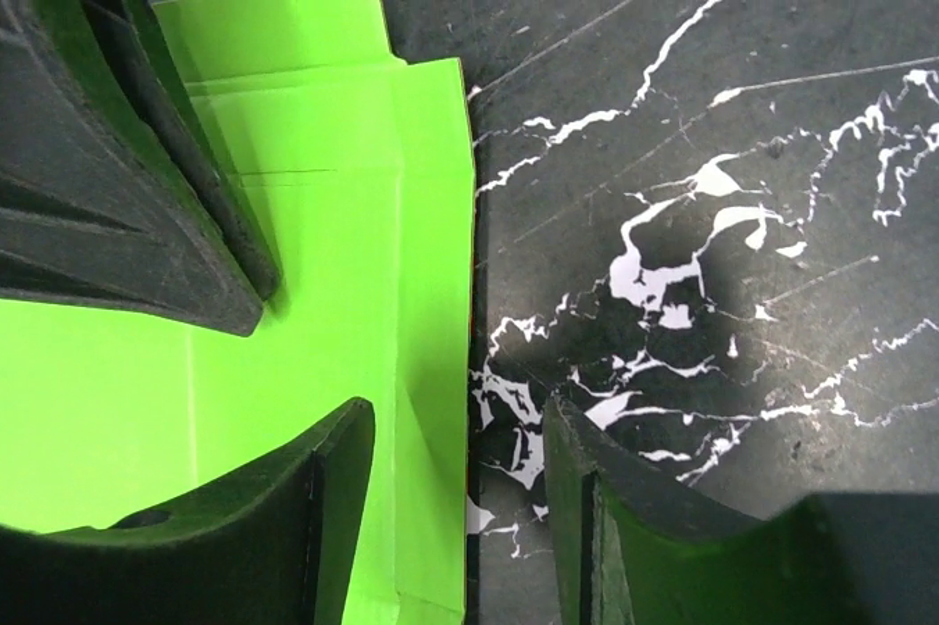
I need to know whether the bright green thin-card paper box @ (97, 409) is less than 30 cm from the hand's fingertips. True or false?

true

